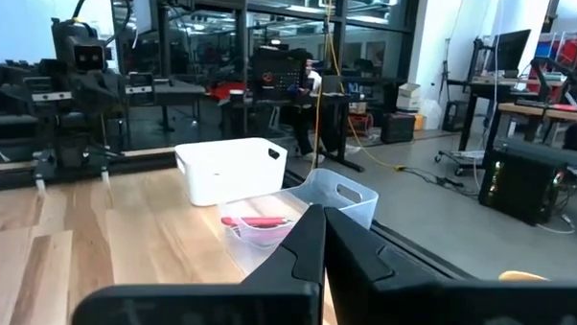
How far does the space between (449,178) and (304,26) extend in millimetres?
2708

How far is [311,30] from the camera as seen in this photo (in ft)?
14.049

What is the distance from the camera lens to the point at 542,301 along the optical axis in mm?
34

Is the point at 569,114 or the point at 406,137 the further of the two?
the point at 406,137

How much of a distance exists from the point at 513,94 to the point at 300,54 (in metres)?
2.028

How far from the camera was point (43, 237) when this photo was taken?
1.460 ft

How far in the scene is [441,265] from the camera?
402 mm

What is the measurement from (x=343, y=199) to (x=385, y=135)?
13.656ft

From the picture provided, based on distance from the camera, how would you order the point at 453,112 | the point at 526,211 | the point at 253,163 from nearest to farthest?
1. the point at 253,163
2. the point at 526,211
3. the point at 453,112

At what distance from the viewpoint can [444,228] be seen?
222.4 cm

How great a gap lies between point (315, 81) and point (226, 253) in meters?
2.623

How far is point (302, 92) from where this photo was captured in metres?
2.687

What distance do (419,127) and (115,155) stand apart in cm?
535.8

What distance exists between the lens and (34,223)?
47.8 cm

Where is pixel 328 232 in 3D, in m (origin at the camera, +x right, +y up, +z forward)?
(0.011, -0.019, 0.086)

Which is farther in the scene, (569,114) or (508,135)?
(508,135)

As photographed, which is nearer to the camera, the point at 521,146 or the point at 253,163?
the point at 253,163

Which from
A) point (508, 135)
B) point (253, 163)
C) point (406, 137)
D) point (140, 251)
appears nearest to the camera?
point (140, 251)

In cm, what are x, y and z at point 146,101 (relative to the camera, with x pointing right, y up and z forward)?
(-26.1, 11.3, 57.9)

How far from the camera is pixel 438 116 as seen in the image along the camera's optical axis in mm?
5388

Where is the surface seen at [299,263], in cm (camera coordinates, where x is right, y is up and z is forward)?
(0.2, -2.1, 6.5)

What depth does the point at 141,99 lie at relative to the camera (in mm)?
573

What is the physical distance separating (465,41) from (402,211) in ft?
13.846
